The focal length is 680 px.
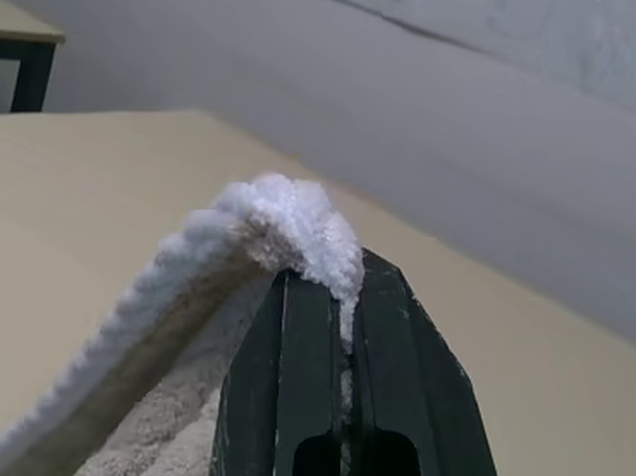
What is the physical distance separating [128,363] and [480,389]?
61.1cm

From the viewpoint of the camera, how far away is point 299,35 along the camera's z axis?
4.755 ft

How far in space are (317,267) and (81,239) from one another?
635 millimetres

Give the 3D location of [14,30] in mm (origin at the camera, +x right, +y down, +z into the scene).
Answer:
(-664, -456, 1408)

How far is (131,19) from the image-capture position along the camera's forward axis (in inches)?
66.90

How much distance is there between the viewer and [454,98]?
1295 mm

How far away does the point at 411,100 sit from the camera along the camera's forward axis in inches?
52.83

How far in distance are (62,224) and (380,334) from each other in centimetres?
67.6

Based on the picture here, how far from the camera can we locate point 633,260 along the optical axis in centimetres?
117.5

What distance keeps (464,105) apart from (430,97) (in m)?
0.071

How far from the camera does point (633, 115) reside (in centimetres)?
114.5

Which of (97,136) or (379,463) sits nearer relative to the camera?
(379,463)

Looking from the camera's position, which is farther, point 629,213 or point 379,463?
point 629,213

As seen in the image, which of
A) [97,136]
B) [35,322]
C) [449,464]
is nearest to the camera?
[449,464]

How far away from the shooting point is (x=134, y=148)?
39.64 inches

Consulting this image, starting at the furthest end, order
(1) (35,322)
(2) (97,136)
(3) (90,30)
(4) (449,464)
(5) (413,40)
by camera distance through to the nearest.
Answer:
(3) (90,30) → (5) (413,40) → (2) (97,136) → (1) (35,322) → (4) (449,464)

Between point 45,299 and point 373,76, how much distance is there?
95.4cm

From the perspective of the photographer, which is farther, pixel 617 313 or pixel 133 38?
pixel 133 38

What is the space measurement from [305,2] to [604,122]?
0.652 m

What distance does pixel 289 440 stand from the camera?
80 millimetres

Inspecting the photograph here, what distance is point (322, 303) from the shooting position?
10.5cm

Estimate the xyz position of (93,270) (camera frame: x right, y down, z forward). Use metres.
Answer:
(-0.220, 0.032, 0.649)

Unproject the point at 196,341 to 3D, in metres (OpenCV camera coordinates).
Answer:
(-0.025, 0.021, 0.137)
